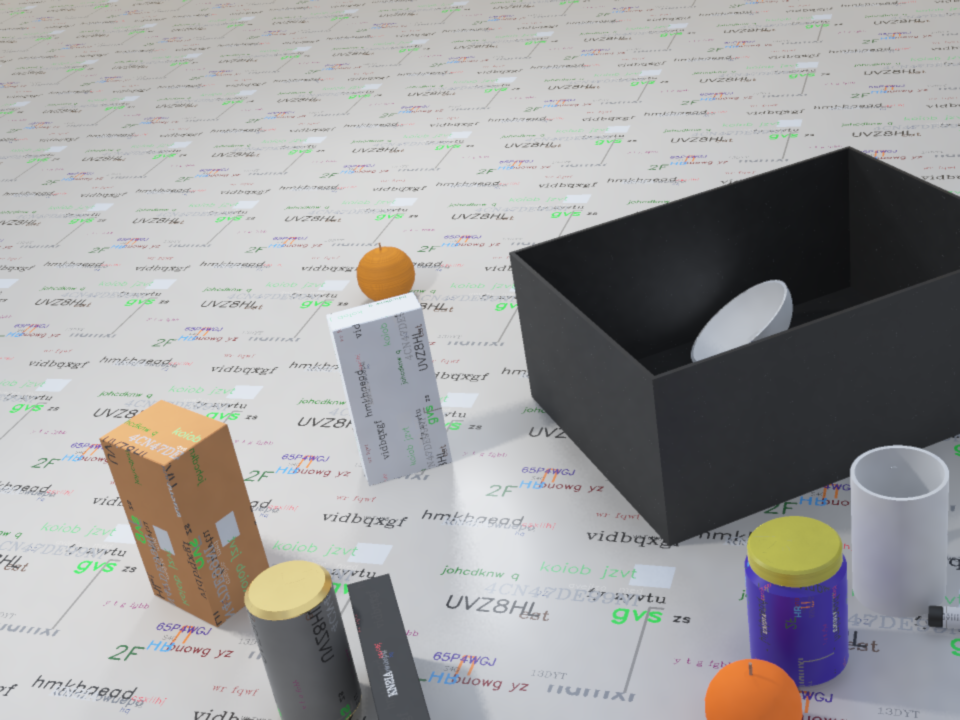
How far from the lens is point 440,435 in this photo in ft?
4.235

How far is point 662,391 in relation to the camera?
106.9 cm

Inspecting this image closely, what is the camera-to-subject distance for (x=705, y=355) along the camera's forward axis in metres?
1.393

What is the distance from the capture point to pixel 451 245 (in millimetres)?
1761

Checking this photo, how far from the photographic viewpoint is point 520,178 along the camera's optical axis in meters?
1.928

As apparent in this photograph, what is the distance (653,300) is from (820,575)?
0.520m

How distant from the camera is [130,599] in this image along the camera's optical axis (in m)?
1.196

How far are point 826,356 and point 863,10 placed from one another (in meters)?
1.454

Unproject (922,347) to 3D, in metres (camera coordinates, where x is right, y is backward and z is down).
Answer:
(0.389, -1.157, -0.011)

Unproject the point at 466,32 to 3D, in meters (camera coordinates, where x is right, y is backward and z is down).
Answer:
(-0.027, -2.643, -0.657)

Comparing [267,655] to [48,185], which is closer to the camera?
[267,655]

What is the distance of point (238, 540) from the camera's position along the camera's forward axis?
1.138 metres

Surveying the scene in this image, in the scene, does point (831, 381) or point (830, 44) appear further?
point (830, 44)

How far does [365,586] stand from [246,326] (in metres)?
0.690

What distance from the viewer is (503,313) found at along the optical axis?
1.568 metres

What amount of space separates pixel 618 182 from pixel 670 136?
0.175 meters

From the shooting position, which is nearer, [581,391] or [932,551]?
[932,551]

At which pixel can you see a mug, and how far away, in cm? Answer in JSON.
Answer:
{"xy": [899, 530], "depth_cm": 98.4}
